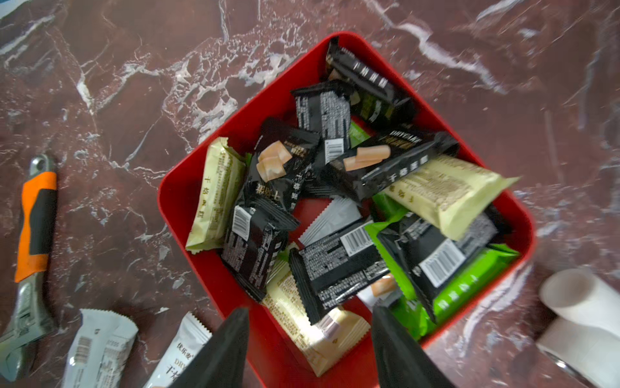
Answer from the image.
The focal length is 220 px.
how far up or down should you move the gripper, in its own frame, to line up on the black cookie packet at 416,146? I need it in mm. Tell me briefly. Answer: Shift 51 millimeters up.
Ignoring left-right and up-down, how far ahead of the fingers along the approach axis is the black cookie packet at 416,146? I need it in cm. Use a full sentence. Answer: In the pointing direction, the distance still to close between the jaws and the black cookie packet at 416,146 is 7.3 centimeters.
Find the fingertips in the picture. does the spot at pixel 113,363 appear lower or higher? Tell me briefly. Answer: The spot at pixel 113,363 is lower in the picture.
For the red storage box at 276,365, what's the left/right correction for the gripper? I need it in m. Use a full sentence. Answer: Relative to the jaws, the side-to-side position of the red storage box at 276,365 is 0.023 meters to the left.
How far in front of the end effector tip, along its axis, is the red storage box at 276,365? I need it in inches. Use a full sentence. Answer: Counting only the direction the gripper points, the red storage box at 276,365 is ahead of the jaw tips by 0.9 inches.
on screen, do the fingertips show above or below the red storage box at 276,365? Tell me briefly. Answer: In the picture, the fingertips are above the red storage box at 276,365.
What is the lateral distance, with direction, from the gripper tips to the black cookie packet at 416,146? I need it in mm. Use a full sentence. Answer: The side offset from the fingertips to the black cookie packet at 416,146 works out to 68 millimeters to the right.
